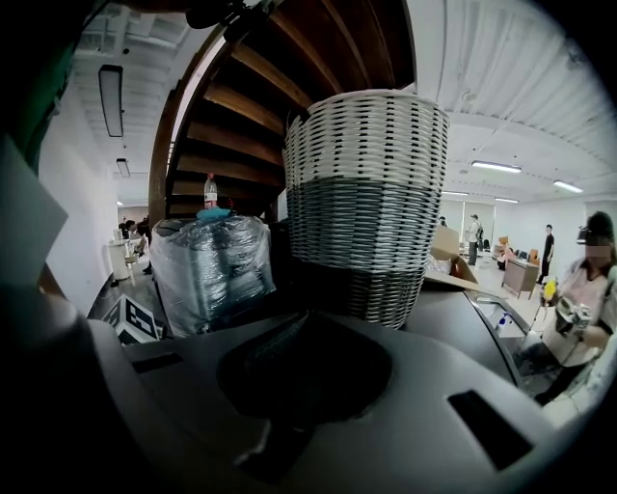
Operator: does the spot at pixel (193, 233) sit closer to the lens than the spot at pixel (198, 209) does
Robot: yes
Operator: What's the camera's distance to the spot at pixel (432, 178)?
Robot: Around 6.8 in.
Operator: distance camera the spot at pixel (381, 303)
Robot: Approximately 9.1 in.
